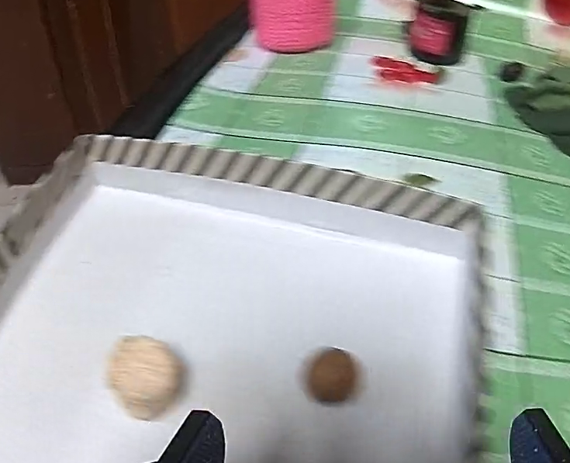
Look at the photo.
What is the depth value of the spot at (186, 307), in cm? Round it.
22 centimeters.
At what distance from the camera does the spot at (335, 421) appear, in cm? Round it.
18 centimeters.
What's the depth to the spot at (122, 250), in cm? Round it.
24 centimeters.
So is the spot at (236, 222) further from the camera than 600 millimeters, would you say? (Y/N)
N.
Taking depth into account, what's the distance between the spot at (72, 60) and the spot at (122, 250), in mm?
1264 millimeters.
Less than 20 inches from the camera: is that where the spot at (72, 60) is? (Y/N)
N.
